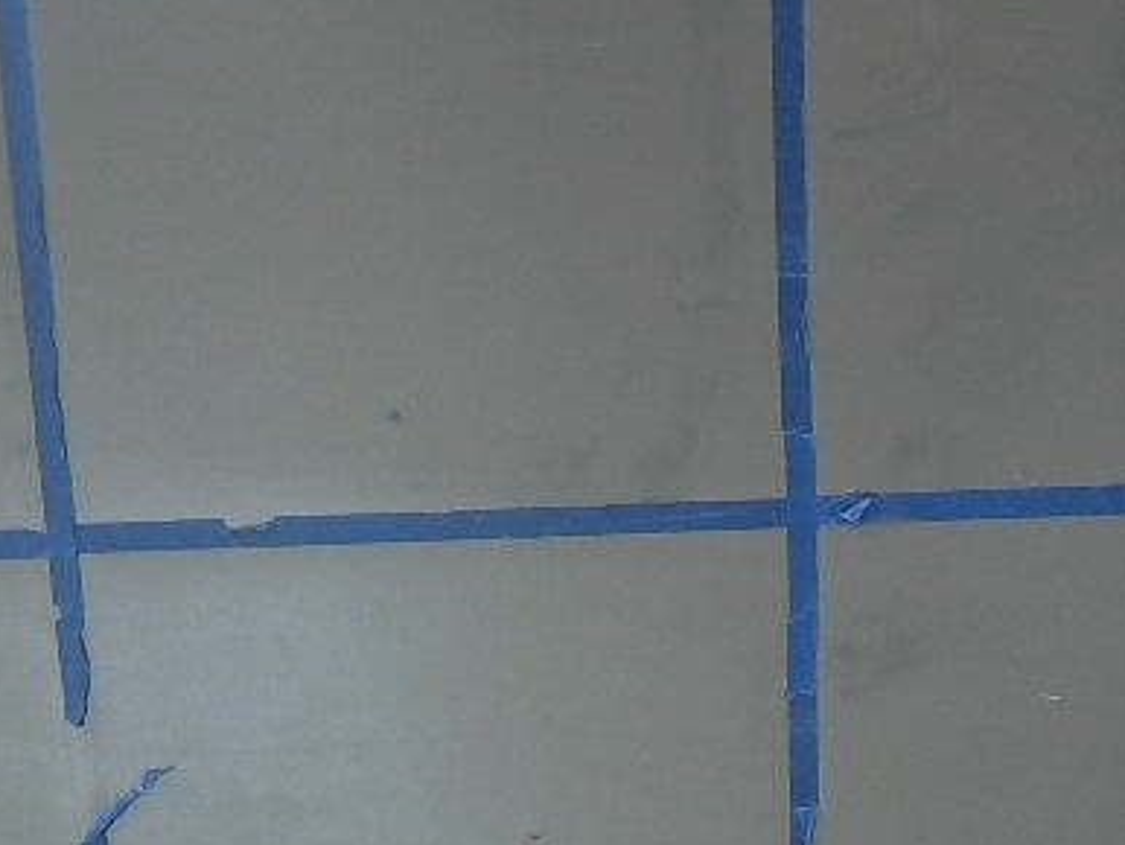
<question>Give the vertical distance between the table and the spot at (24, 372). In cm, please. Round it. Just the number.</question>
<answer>0</answer>
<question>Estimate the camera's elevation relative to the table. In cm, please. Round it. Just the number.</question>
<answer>44</answer>
